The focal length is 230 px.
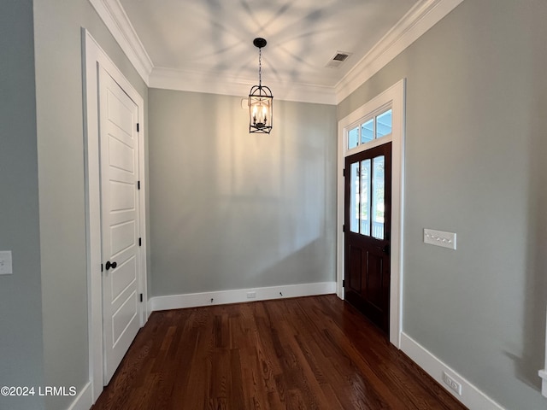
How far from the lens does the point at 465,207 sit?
158cm

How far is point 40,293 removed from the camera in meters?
1.15

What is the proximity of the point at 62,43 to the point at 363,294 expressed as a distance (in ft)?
11.2

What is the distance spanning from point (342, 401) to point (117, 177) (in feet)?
8.22

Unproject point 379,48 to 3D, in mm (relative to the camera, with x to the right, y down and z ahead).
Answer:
(1084, -1598, 2332)

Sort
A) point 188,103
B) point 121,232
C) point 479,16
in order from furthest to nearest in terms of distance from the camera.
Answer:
point 188,103
point 121,232
point 479,16

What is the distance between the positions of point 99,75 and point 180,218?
5.54 ft

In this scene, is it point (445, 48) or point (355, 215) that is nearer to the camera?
point (445, 48)

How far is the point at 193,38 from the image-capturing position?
2.25 metres

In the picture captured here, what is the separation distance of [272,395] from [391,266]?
1531 millimetres

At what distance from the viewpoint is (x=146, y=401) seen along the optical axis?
1620 millimetres

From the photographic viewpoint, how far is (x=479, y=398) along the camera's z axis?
1.49 m

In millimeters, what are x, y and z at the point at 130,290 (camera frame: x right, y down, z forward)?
(-1429, 858, 2285)

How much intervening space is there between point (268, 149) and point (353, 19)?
164 cm

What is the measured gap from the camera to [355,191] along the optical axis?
9.89ft

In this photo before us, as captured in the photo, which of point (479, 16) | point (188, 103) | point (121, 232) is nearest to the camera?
point (479, 16)

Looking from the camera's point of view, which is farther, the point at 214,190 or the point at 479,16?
the point at 214,190

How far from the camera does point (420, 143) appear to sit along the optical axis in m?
1.95

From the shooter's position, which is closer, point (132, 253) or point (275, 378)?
point (275, 378)

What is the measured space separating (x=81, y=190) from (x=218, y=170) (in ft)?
5.45

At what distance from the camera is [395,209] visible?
2188 millimetres

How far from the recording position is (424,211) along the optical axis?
1920 mm

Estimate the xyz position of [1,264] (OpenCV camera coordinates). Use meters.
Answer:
(-1.32, 0.29, 1.11)
